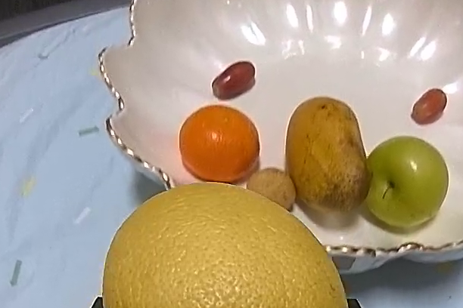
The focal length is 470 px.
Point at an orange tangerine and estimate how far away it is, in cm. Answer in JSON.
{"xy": [220, 142], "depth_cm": 25.1}
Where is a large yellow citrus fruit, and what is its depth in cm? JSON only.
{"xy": [224, 298], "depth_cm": 8.6}
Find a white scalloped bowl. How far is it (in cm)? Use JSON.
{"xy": [337, 23], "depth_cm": 34.3}
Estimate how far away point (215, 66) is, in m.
0.327
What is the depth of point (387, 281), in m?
0.236
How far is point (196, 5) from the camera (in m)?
0.321
